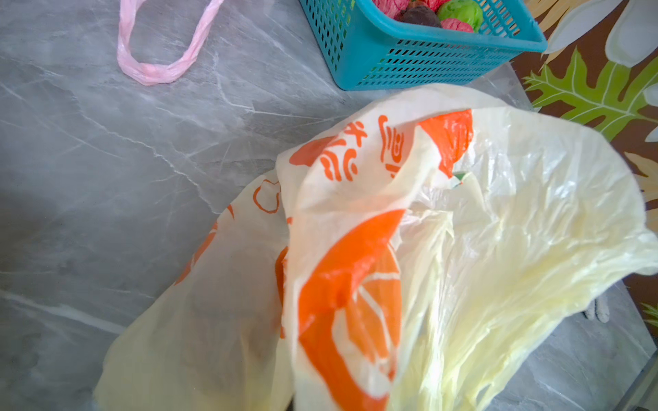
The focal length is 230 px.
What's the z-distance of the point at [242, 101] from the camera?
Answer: 9.1 inches.
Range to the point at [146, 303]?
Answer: 6.0 inches.
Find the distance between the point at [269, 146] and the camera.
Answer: 8.9 inches.
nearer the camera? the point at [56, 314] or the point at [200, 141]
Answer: The point at [56, 314].
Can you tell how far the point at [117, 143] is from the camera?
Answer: 6.9 inches.
